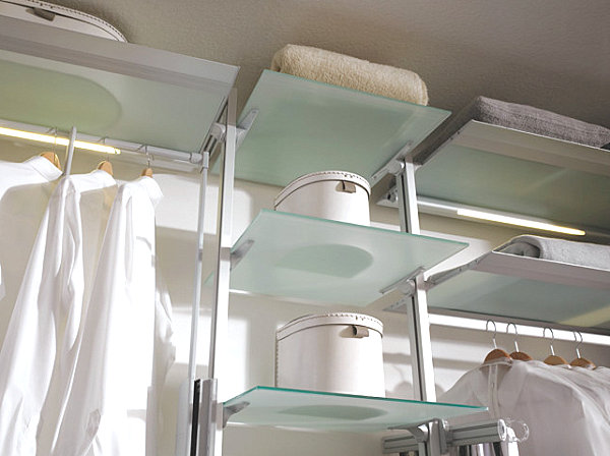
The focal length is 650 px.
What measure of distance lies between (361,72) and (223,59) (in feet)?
1.12

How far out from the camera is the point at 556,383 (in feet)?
4.09

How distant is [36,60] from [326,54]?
0.58 m

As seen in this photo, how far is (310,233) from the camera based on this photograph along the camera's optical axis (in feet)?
4.02

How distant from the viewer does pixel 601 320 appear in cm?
174

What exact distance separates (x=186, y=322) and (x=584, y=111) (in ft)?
3.86

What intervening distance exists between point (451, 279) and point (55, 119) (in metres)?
0.93

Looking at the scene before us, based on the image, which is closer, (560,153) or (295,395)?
(295,395)

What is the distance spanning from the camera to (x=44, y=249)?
109 centimetres

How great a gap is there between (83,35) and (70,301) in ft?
1.70

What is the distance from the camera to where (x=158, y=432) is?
111 cm

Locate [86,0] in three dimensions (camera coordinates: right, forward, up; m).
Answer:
(-0.45, 1.33, 0.47)

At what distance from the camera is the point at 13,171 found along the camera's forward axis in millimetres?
1183

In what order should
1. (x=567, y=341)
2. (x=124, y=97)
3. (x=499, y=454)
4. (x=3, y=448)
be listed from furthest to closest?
(x=567, y=341)
(x=124, y=97)
(x=499, y=454)
(x=3, y=448)

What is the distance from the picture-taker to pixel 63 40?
3.97 ft

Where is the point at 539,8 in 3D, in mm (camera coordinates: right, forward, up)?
(517, 1426, 484)

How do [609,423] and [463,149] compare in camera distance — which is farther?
[463,149]

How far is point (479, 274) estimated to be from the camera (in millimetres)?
1434

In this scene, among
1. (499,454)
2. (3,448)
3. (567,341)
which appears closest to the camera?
(3,448)

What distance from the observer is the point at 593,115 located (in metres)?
1.75

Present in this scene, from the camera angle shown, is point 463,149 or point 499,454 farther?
point 463,149

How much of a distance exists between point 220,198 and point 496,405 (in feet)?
2.30

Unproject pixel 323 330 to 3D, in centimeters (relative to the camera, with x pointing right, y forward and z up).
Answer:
(3, 114, -18)
